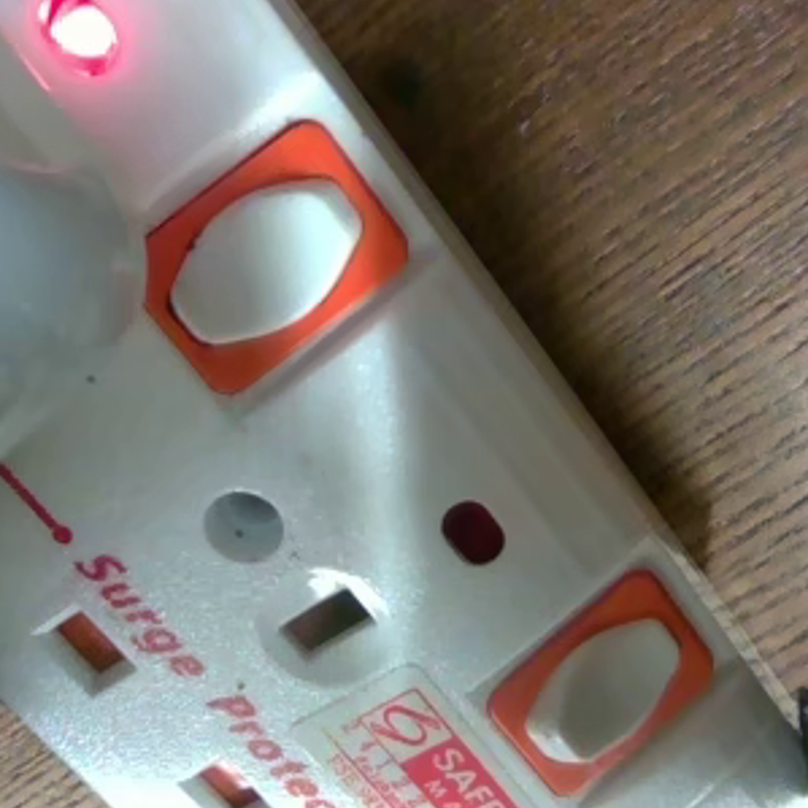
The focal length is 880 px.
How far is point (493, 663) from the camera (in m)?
0.086
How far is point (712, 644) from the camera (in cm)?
9.1
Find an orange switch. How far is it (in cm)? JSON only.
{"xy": [620, 668], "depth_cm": 8.8}
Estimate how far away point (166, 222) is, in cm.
7.3
